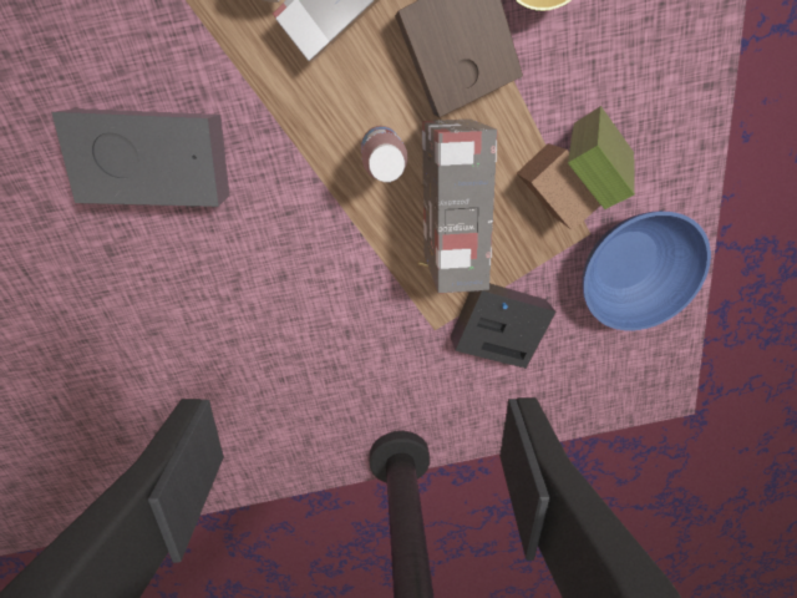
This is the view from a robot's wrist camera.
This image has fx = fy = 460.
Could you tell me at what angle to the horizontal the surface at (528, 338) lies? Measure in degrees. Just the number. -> 0
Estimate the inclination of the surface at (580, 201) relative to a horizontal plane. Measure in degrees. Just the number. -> 0
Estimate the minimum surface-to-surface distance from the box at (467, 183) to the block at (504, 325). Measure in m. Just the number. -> 0.037
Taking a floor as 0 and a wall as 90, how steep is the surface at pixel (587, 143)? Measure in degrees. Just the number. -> 89
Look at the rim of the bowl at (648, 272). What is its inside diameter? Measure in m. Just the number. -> 0.142
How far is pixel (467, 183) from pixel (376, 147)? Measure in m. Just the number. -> 0.087
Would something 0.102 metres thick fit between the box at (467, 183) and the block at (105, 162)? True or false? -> true
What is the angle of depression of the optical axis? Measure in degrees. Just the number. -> 64
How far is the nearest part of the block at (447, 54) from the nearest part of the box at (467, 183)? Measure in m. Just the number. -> 0.006
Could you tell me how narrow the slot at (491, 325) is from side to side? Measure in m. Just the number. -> 0.013
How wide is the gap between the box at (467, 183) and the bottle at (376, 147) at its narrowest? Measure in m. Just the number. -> 0.024
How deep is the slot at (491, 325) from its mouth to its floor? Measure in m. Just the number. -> 0.011
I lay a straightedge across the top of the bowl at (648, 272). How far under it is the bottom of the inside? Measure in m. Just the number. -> 0.045
